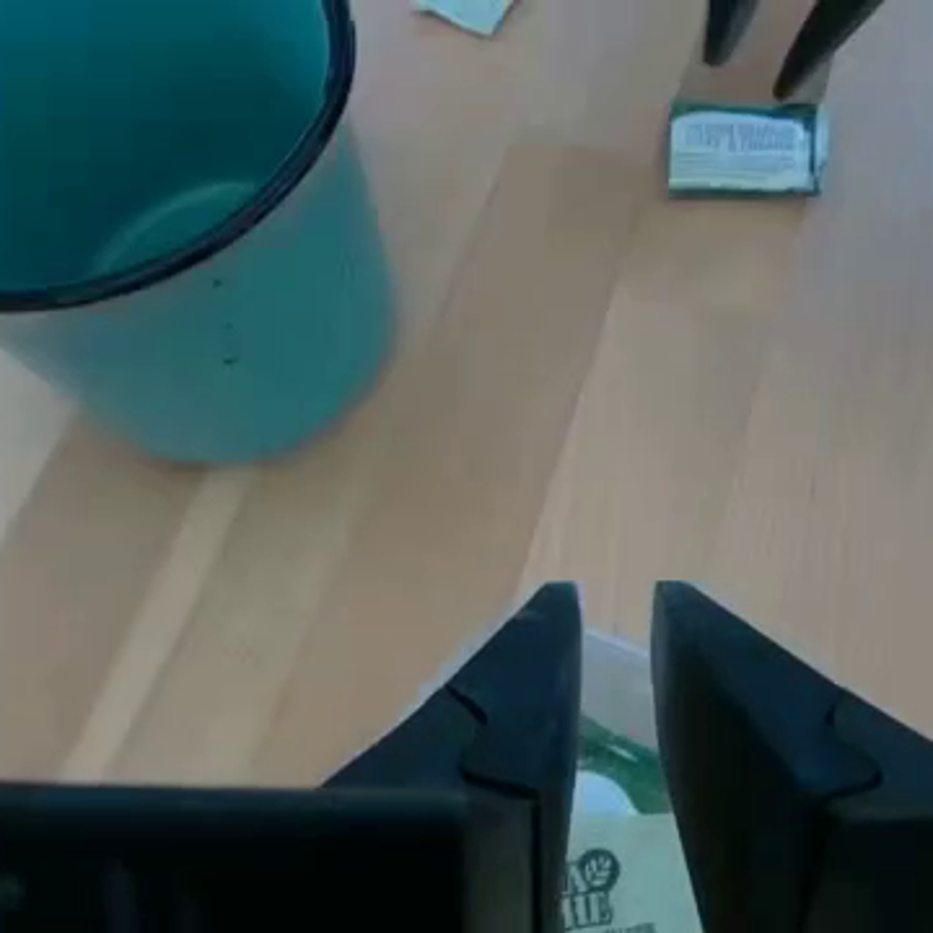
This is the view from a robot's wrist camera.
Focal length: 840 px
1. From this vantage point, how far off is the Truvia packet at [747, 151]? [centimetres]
27.0
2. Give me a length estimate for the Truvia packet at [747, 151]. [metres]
0.051
